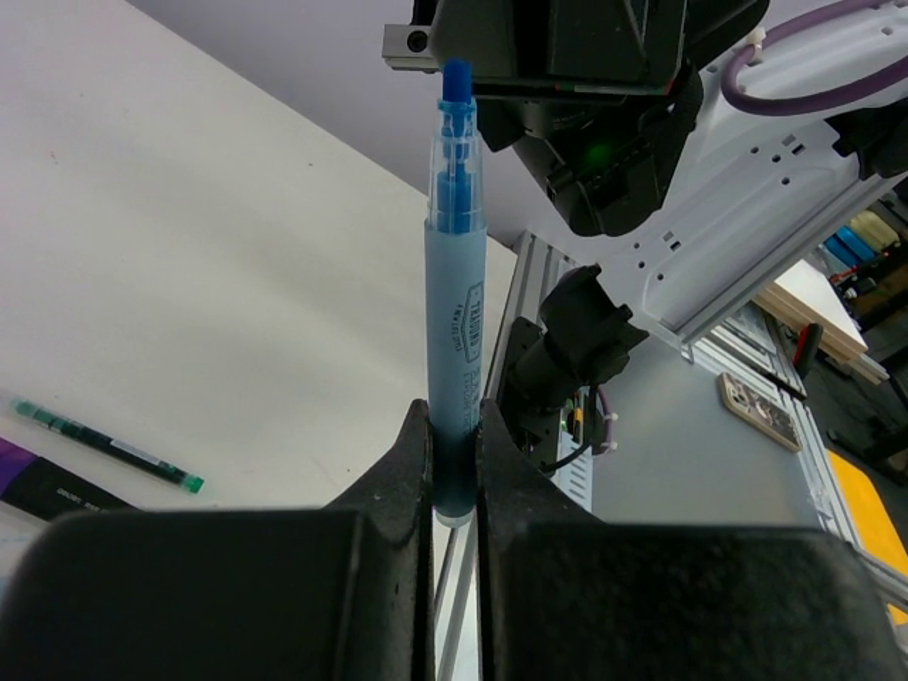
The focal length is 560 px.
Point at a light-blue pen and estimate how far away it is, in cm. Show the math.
Position in the image: (457, 284)
Opposite edges: (426, 293), (484, 293)
Span in the image = 484 - 426 = 58 px
True span ≈ 1.1 cm
Distance from the camera = focal length × true span / span in the image = 560 × 1.1 / 58 = 10.6 cm
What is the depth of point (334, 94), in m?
0.729
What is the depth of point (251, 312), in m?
0.459
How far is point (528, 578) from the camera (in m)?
0.033
